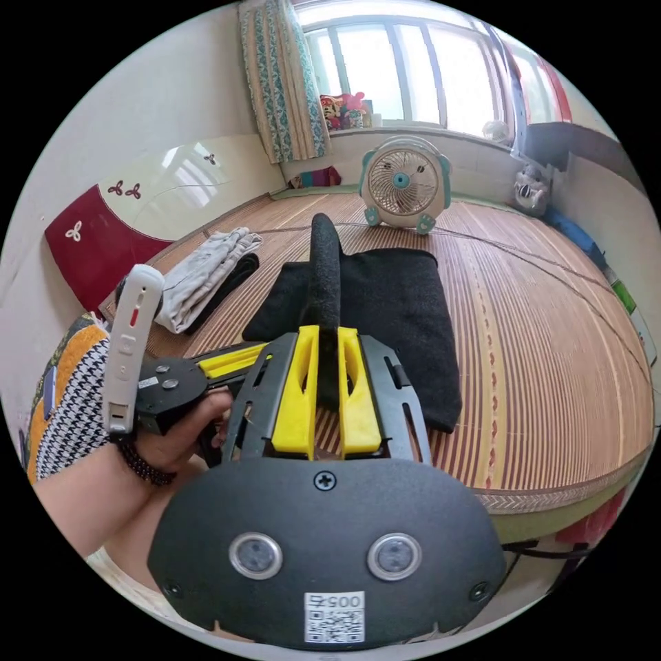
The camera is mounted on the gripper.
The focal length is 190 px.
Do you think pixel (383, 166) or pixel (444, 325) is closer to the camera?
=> Pixel (444, 325).
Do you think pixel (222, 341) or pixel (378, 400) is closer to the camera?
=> Pixel (378, 400).
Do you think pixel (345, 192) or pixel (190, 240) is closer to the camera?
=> Pixel (190, 240).
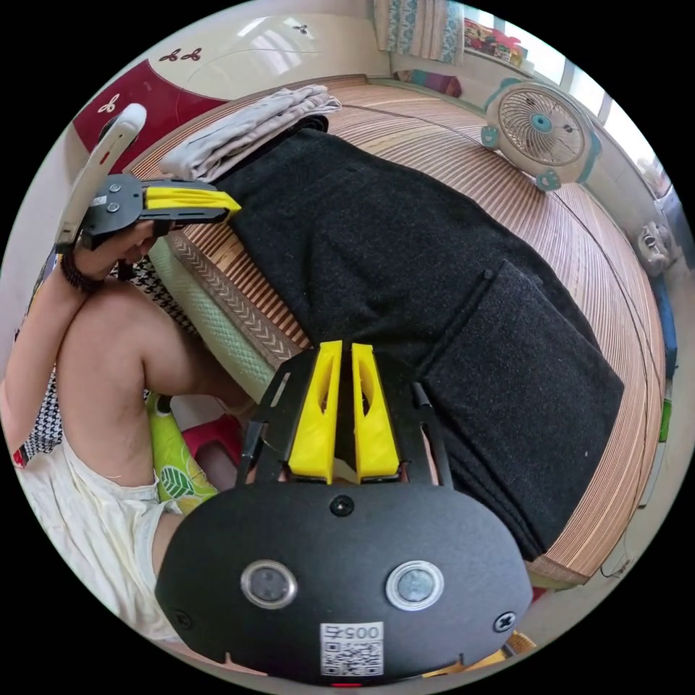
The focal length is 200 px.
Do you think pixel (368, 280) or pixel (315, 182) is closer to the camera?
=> Pixel (368, 280).
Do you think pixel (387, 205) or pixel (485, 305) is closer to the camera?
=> Pixel (485, 305).
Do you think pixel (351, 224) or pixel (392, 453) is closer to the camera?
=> Pixel (392, 453).
